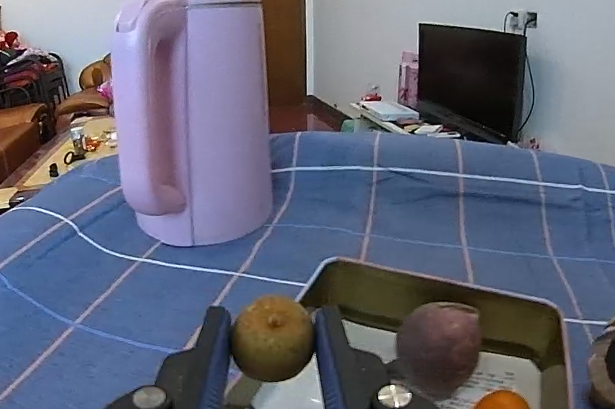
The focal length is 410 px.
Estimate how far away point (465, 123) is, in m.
1.713
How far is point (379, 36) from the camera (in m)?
2.719
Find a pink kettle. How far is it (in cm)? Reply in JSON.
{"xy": [188, 56], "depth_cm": 29.0}
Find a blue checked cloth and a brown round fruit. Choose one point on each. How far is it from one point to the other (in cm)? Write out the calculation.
Blue checked cloth: at (56, 308), depth ≈ 26.5 cm
Brown round fruit: at (274, 330), depth ≈ 10.9 cm
Difference in the image plane ≈ 16.1 cm
Depth difference = 26.5 − 10.9 = 15.6 cm
Distance = √(difference in the image plane² + depth difference²) = √(16.1² + 15.6²) = 22.4 cm
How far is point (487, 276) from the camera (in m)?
0.296
